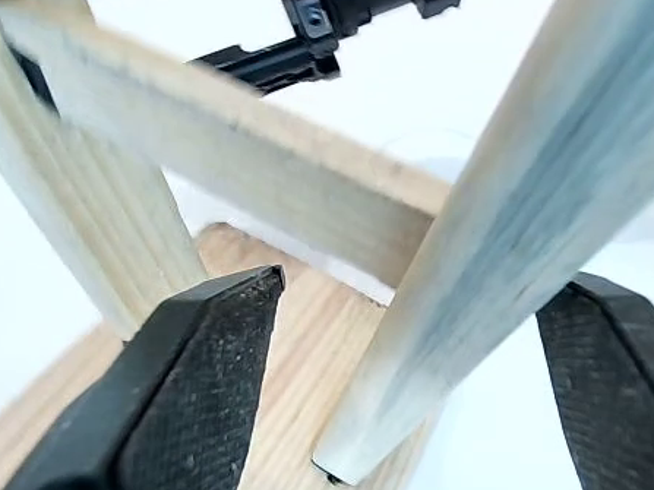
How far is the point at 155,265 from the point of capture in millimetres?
164

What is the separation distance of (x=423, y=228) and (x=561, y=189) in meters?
0.023

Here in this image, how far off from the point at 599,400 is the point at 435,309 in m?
0.030

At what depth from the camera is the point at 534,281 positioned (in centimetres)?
6.7

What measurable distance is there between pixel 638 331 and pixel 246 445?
71 millimetres

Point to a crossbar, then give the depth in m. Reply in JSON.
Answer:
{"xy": [233, 147], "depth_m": 0.090}

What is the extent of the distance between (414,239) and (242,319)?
0.035 m

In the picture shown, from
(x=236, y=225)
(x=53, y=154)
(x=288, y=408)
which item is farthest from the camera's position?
(x=236, y=225)

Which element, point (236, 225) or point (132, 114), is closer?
point (132, 114)

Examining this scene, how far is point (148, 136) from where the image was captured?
10.2 centimetres

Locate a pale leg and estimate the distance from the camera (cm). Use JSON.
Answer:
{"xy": [525, 160], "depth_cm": 5.5}

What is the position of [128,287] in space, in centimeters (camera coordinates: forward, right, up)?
(16.2, -6.6, -1.4)

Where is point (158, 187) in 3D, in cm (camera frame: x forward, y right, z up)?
(14.9, -5.2, 1.8)

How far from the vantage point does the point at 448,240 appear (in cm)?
6.8

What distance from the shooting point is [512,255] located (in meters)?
0.065

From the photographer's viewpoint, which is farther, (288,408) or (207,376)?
(288,408)

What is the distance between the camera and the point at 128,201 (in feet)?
0.471

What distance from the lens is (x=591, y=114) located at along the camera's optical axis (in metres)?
0.051

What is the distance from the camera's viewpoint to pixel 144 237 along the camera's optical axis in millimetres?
155
